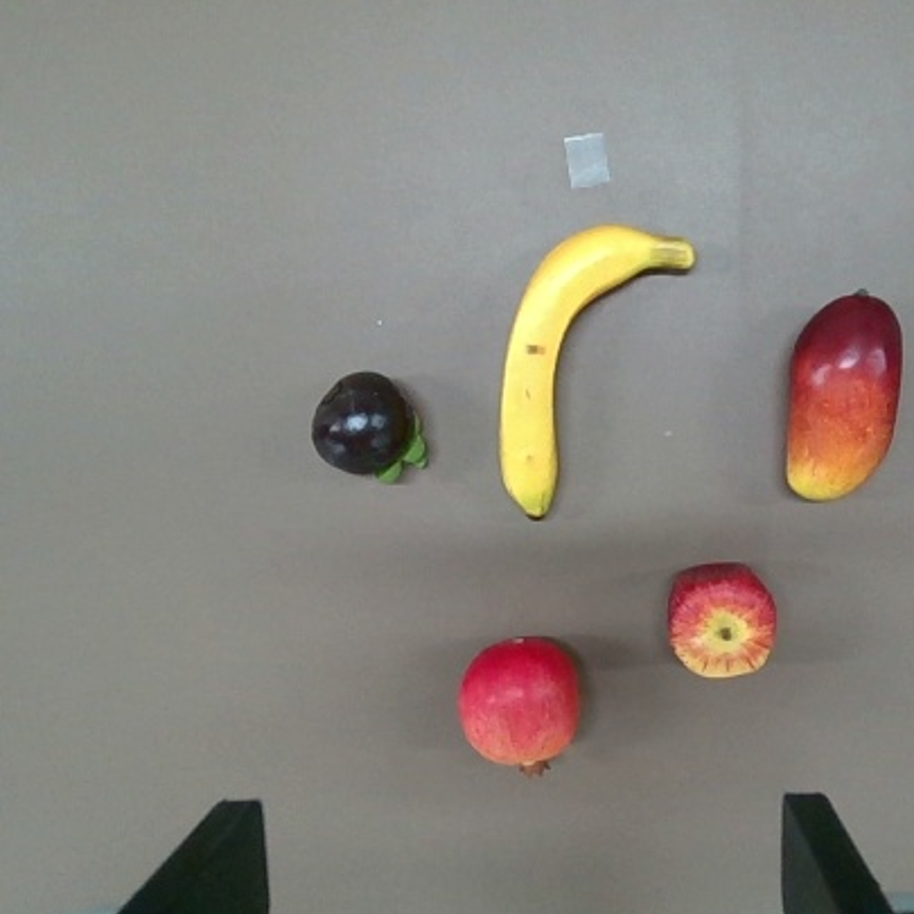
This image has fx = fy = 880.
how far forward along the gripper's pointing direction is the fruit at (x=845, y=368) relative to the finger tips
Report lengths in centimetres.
Something like 32.9 centimetres.
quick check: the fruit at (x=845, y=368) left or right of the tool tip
Right, that's it.
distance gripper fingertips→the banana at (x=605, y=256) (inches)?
About 15.4 inches from the banana at (x=605, y=256).
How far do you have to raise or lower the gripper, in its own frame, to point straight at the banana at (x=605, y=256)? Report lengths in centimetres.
Go 16.4 centimetres up.
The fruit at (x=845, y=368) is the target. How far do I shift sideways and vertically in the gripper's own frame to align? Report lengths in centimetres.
Move the gripper 15.4 centimetres right and 9.8 centimetres up.
